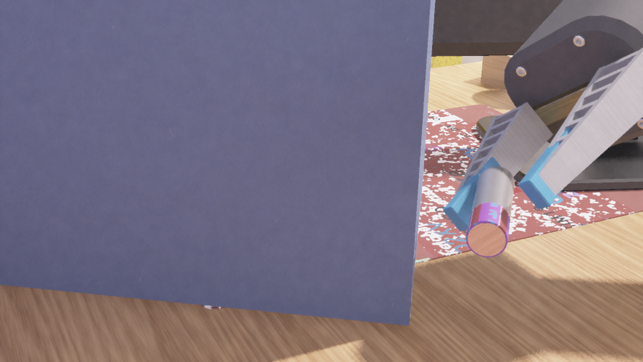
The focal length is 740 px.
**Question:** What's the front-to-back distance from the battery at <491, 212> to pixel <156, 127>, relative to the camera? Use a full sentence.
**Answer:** From the camera, pixel <156, 127> is more distant than the battery at <491, 212> by 14.7 cm.

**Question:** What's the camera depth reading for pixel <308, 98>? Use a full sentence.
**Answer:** Relative to the camera, pixel <308, 98> sits at a depth of 38.5 cm.

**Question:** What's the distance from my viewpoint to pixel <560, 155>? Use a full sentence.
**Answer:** The range from the camera to pixel <560, 155> is 26.0 cm.

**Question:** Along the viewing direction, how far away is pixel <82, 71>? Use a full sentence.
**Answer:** Pixel <82, 71> has a depth from the camera of 40.0 cm.

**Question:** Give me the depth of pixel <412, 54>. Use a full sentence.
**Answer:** The camera's distance to pixel <412, 54> comes out to 36.7 cm.

